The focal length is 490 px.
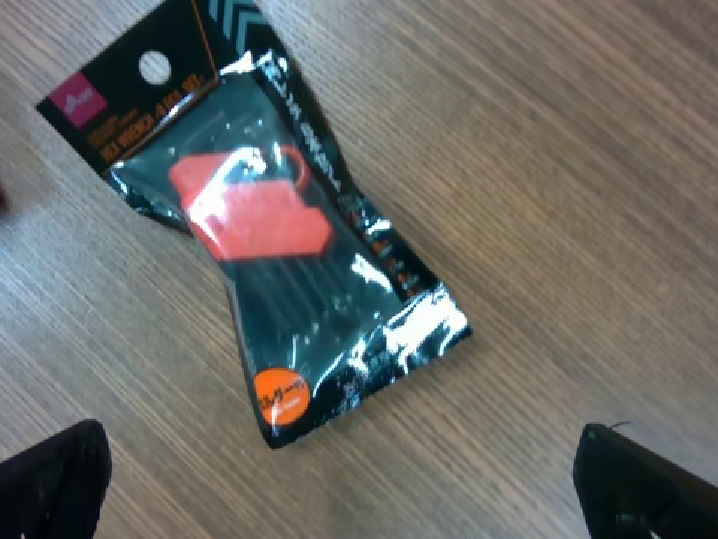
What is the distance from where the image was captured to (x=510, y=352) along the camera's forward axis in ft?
0.543

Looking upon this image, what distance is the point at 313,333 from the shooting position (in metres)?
0.156

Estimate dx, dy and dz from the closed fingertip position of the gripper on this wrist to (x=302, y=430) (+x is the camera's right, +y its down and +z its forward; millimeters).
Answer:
(-15, 19, 65)

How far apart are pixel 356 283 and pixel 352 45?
8.4 cm

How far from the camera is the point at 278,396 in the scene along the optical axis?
0.157 m

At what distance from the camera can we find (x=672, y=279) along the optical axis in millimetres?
159

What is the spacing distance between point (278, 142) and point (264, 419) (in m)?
0.092

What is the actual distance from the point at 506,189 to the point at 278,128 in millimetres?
79

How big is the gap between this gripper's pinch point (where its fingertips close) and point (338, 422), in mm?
80

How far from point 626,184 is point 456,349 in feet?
0.253

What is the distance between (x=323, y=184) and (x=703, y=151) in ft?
0.400

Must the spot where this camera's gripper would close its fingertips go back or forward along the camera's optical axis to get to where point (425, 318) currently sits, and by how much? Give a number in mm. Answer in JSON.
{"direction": "forward", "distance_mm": 60}

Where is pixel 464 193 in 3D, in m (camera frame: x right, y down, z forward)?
(0.036, -0.026, 0.166)

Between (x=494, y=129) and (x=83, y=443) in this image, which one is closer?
(x=83, y=443)

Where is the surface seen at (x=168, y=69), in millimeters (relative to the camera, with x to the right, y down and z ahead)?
(-65, -68, 162)

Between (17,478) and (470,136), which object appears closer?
(17,478)

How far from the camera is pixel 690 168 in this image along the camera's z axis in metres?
0.158

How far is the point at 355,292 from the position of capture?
0.506ft

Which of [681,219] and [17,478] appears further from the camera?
[681,219]

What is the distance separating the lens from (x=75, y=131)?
6.38 inches

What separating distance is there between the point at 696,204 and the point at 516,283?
0.201ft

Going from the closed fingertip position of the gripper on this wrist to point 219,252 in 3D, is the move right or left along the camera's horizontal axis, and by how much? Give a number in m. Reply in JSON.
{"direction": "left", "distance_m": 0.041}

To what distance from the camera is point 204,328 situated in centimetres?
17.7

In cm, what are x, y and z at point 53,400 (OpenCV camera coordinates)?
(-12.0, 5.1, 18.5)

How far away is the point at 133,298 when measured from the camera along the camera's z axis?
0.591 ft
